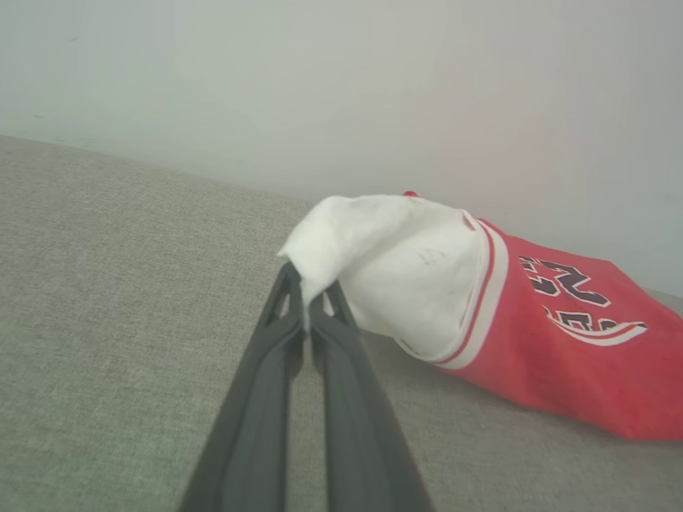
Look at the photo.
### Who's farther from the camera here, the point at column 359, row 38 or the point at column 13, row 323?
The point at column 359, row 38.

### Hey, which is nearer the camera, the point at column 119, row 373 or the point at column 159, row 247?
The point at column 119, row 373.

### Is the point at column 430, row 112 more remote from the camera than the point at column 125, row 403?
Yes.

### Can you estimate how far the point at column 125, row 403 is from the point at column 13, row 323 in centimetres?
7.2 cm.

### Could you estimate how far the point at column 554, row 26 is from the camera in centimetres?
39.4 cm.

